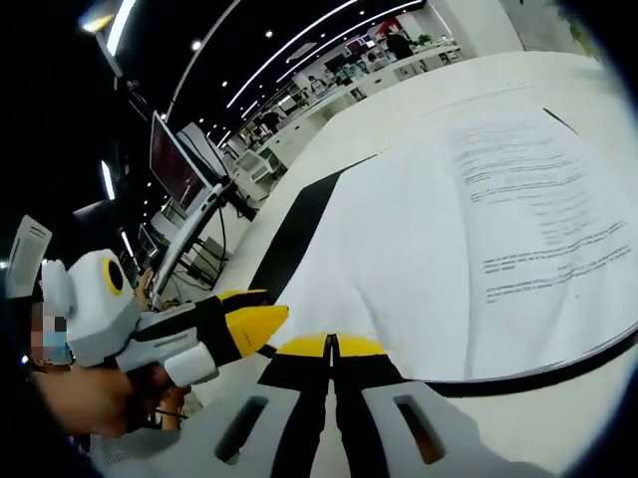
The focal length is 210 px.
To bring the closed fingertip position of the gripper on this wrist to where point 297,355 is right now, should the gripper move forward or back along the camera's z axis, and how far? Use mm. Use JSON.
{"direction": "back", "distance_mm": 46}

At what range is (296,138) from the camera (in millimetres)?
2397

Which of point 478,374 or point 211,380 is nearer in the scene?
point 478,374

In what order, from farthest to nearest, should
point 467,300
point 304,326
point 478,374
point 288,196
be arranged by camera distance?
point 288,196, point 304,326, point 467,300, point 478,374

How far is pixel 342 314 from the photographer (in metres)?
0.164

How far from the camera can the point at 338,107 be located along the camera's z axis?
286.1cm

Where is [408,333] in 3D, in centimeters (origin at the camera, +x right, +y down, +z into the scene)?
(5.1, 5.6, 11.7)

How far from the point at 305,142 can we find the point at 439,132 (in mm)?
2473

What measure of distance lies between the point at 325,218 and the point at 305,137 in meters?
2.427

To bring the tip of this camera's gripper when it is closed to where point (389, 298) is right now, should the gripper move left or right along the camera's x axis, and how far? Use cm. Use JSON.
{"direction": "right", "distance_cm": 4.1}

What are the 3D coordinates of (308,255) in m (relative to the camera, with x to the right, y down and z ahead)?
(-0.023, 0.013, 0.254)

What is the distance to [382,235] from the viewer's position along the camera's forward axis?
19.1cm

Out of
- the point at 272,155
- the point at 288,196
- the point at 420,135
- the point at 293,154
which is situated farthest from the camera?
the point at 272,155

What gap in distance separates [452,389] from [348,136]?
556mm

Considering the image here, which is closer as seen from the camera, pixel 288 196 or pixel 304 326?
pixel 304 326

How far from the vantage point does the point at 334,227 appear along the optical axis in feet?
0.847

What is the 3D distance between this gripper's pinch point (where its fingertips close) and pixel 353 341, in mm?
31

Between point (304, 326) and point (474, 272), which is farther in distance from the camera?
point (304, 326)

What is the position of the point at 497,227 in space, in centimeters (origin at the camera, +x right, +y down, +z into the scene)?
(12.1, -1.2, 11.3)

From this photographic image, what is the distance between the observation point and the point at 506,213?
0.369 feet

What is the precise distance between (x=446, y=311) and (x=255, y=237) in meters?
0.403

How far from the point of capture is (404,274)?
5.85 inches

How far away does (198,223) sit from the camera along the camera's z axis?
37.3cm

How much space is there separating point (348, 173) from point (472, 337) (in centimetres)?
30.4

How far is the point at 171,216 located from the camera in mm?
4496

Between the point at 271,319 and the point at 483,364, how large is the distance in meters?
0.134

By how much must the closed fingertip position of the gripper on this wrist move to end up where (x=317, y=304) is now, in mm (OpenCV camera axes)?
(-13, -6, 65)
